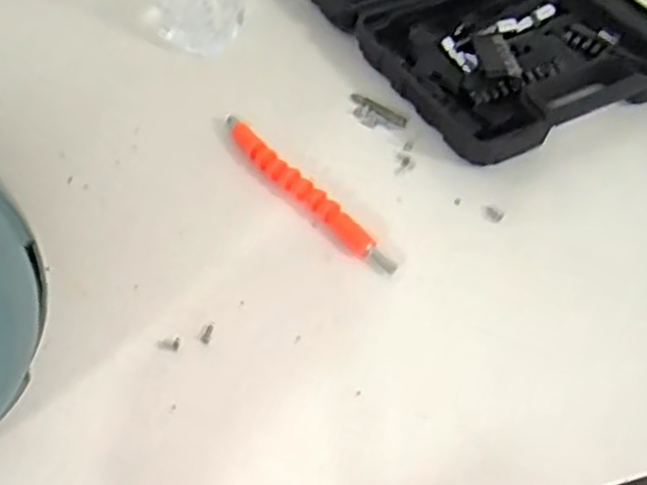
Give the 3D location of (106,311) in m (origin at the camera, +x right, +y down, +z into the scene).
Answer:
(-0.130, 0.041, 0.449)

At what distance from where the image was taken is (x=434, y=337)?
0.444 m

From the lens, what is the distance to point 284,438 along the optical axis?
1.332ft

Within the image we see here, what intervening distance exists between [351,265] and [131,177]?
0.552 feet

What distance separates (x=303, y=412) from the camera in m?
0.415

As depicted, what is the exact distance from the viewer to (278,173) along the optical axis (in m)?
0.512

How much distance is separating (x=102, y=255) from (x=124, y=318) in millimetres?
51

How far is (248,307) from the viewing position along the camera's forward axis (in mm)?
456

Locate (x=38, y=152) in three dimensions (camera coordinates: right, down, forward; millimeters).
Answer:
(-198, -62, 521)

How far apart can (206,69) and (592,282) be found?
0.326 metres

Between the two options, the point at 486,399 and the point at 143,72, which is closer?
the point at 486,399

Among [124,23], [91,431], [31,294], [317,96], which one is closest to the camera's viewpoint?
[31,294]

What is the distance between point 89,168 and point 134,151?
0.113ft

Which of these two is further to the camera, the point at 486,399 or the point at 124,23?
the point at 124,23

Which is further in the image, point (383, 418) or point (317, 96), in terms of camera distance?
point (317, 96)

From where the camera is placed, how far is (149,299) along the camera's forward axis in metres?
0.457

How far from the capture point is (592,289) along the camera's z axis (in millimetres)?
470

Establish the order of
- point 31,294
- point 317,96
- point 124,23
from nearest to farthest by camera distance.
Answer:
point 31,294
point 317,96
point 124,23

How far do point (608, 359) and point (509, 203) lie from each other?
11.9 centimetres

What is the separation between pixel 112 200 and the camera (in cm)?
50.8

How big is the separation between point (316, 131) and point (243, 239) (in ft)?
0.361

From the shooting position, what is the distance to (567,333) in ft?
1.488

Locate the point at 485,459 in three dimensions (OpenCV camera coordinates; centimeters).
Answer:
(8.4, 11.3, 40.1)
